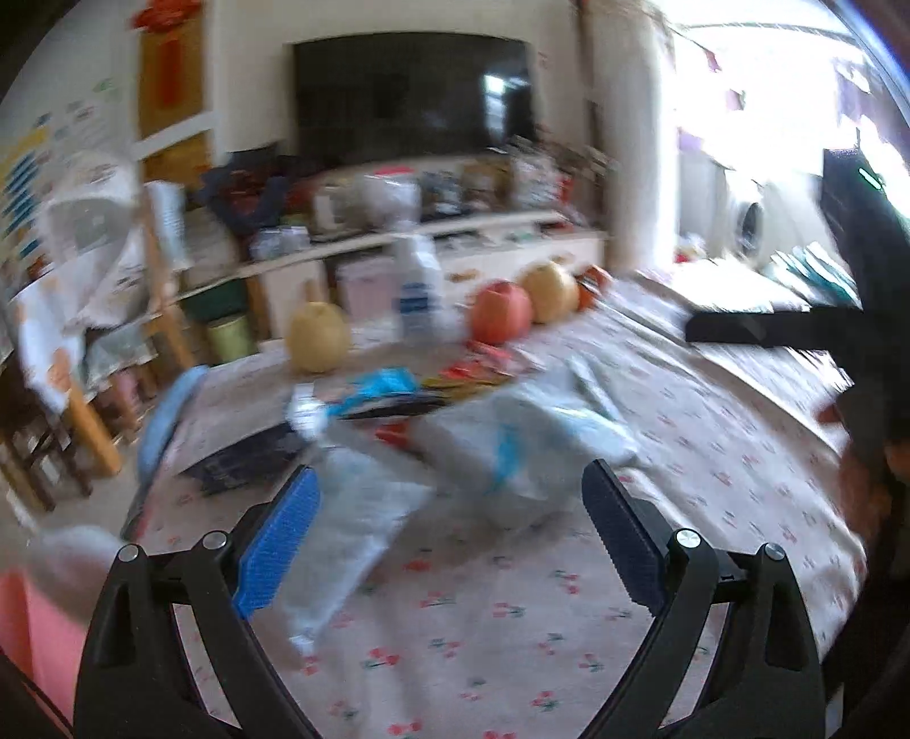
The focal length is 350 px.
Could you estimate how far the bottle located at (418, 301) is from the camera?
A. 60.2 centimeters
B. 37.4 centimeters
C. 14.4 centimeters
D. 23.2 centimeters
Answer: B.
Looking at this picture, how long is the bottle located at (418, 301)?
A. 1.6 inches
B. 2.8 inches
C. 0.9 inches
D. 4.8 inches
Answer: D.
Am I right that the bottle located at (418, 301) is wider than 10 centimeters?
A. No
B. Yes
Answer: A.
